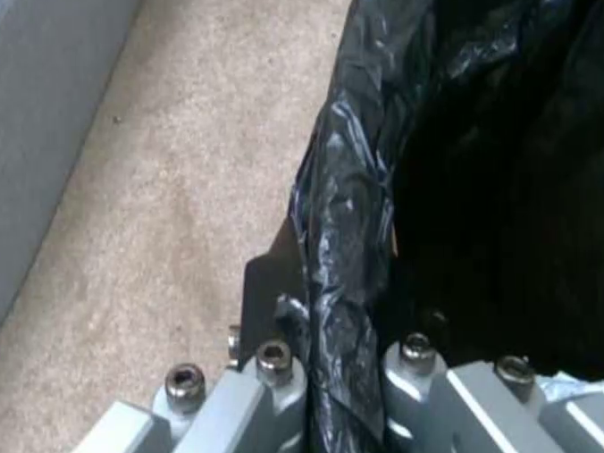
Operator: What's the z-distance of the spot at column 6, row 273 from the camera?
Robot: approximately 44 centimeters
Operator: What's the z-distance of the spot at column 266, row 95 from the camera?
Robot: approximately 57 centimeters
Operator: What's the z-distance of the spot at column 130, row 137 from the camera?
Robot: approximately 56 centimeters
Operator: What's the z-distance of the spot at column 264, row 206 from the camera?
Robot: approximately 49 centimeters
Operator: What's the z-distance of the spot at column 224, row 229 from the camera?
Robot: approximately 48 centimeters
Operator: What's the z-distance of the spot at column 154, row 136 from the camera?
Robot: approximately 55 centimeters
